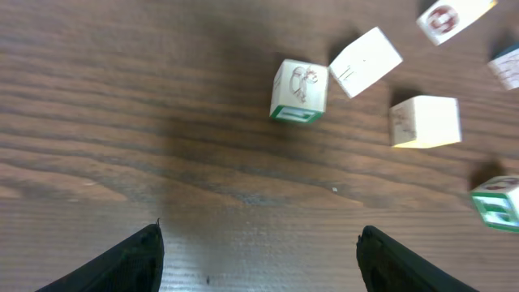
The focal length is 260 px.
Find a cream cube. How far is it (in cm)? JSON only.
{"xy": [426, 116], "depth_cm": 17.7}
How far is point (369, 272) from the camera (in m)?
0.09
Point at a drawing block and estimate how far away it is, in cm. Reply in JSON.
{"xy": [503, 65], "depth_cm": 22.1}
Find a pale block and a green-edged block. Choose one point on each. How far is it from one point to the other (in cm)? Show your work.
Pale block: pixel (370, 57), depth ≈ 17.7 cm
Green-edged block: pixel (496, 195), depth ≈ 18.6 cm
Difference in the image plane ≈ 13.4 cm
Depth difference = 18.6 − 17.7 = 0.9 cm
Straight-line distance = √(difference in the image plane² + depth difference²) = √(13.4² + 0.9²) = 13.4 cm
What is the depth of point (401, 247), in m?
0.07
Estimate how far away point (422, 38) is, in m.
0.22
